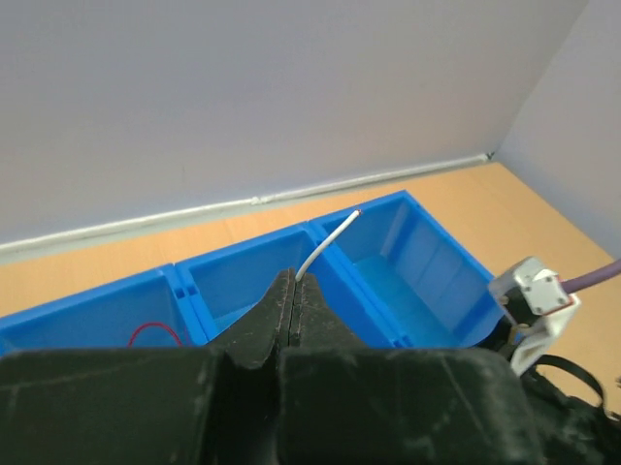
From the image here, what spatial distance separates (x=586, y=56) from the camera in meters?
0.640

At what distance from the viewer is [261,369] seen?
0.054 meters

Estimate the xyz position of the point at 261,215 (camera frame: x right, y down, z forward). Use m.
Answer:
(-0.080, -0.035, 0.588)

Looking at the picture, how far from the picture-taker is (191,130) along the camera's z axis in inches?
18.89

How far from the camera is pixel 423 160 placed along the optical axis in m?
0.743

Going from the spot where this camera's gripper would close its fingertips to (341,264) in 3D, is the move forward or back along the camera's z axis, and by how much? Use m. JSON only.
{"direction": "forward", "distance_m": 0.244}

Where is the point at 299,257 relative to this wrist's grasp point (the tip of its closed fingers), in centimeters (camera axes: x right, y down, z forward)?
(-1.0, 0.6, 29.3)

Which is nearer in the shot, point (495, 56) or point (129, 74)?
point (129, 74)

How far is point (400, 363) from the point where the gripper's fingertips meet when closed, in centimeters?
11.7

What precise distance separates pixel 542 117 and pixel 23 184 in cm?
85.0

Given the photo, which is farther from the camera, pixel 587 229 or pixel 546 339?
pixel 587 229

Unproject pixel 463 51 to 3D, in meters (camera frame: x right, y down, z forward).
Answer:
(0.233, -0.290, 0.585)

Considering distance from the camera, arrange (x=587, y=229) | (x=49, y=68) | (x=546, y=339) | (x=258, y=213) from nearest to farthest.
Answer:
(x=546, y=339)
(x=49, y=68)
(x=258, y=213)
(x=587, y=229)

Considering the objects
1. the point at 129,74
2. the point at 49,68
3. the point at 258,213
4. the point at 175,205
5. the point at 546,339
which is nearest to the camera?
the point at 546,339

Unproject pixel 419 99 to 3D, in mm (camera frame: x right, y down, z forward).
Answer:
(174, -227, 617)

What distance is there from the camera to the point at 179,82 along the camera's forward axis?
43.1cm

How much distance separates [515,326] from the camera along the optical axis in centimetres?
25.4

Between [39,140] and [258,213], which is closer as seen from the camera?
[39,140]

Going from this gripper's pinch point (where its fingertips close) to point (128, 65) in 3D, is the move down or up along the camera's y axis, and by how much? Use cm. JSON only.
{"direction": "up", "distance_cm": 19.7}

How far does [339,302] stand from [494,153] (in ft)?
2.059

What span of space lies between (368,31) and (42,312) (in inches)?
18.74

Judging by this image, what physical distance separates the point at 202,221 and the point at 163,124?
0.158m

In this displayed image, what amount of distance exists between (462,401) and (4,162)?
522 millimetres

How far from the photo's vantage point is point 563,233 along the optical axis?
668 mm

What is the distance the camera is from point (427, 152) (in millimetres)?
731

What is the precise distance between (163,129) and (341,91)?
24.7cm

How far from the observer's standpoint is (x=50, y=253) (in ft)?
1.601
